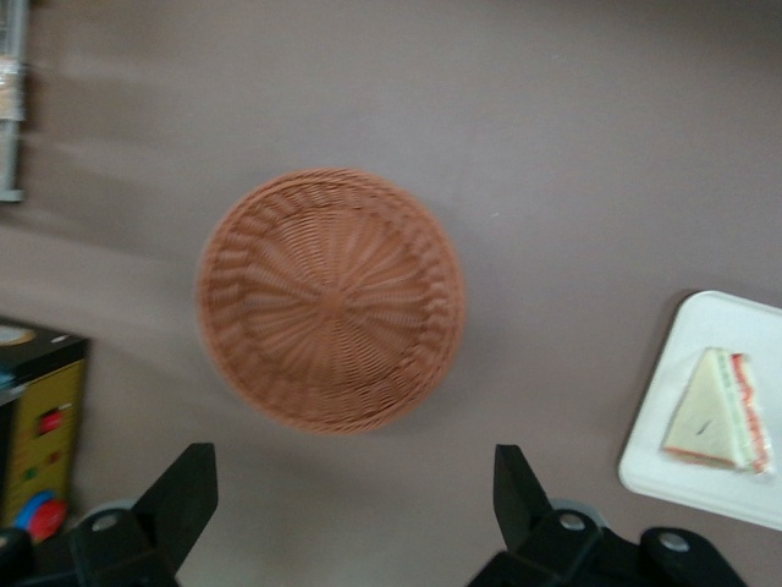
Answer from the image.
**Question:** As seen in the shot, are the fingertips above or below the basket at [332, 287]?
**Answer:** In the shot, the fingertips are below the basket at [332, 287].

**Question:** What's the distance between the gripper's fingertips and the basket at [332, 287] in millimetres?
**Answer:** Measured at the fingertips, my distance to the basket at [332, 287] is 404 millimetres.

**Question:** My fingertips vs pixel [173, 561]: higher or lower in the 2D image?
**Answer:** In the 2D image, the fingertips appear higher than pixel [173, 561].

